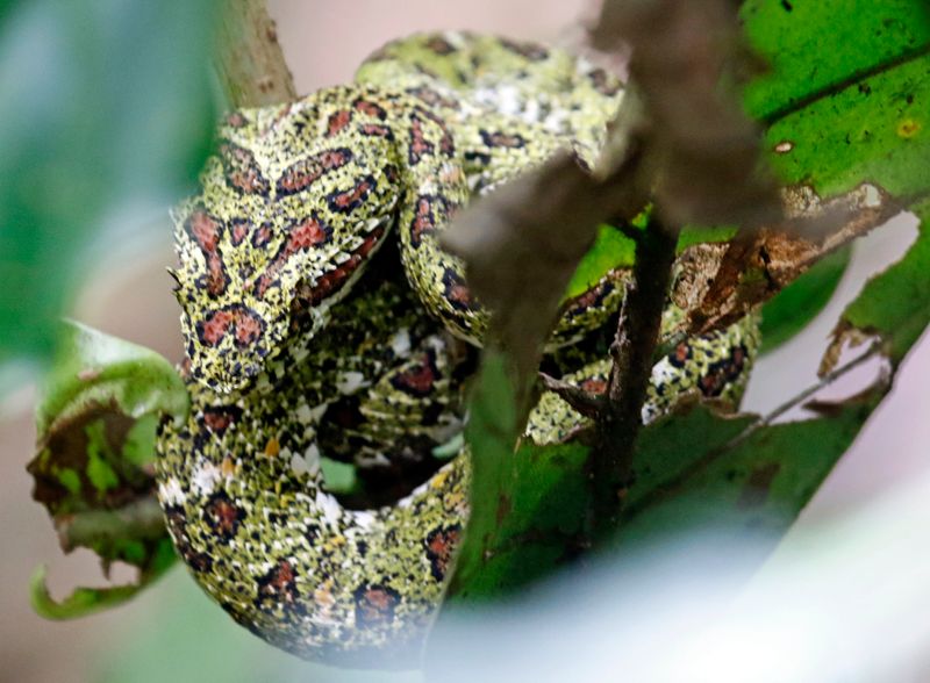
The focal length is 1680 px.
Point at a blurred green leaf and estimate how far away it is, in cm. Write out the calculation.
Pixel: (102, 460)
Edge pixels: (98, 609), (107, 337)
Apparent span = √((107 - 98)² + (609 - 337)²) = 272 px
Real span ≈ 4.5 cm
Depth = focal length · real span / apparent span = 1680 · 4.5 / 272 = 27.8 cm
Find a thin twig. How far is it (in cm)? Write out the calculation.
Pixel: (631, 373)
Edge pixels: (596, 533), (659, 222)
Apparent span = √((659 - 596)² + (533 - 222)²) = 317 px
Real span ≈ 4.0 cm
Depth = focal length · real span / apparent span = 1680 · 4.0 / 317 = 21.2 cm
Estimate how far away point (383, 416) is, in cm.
28.7
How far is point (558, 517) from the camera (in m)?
0.226
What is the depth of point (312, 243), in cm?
26.7
